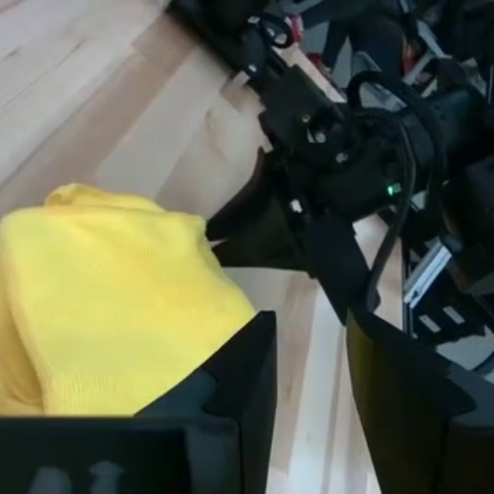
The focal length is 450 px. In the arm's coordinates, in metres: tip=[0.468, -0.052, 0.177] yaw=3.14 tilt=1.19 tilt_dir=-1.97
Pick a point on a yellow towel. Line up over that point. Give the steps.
Yellow towel: at (87, 316)
Where the gripper would land: (32, 458)
Gap right in the image ≈ -0.006 m, ignoring height (the point only appears right of the landing spot because of the viewpoint)
Gap up in the image ≈ 0.059 m
Image right, in the arm's axes = (cos(yaw), sin(yaw)) = (cos(3.14), sin(3.14)) = (-1.000, 0.002)
Image up, in the arm's axes = (-sin(yaw), cos(yaw)) = (-0.002, -1.000)
Move = gap right × image right + gap up × image up = -0.006 × (-1.000, 0.002) + 0.059 × (-0.002, -1.000) = (0.006, -0.059) m
Goal = tip + move = (0.468, -0.052) + (0.006, -0.059) = (0.474, -0.111) m
Distance to move = √(0.006² + (-0.059)²) = 0.059 m
Lined up to begin with (within 0.02 m)? 0.059 ≥ 0.02, so no
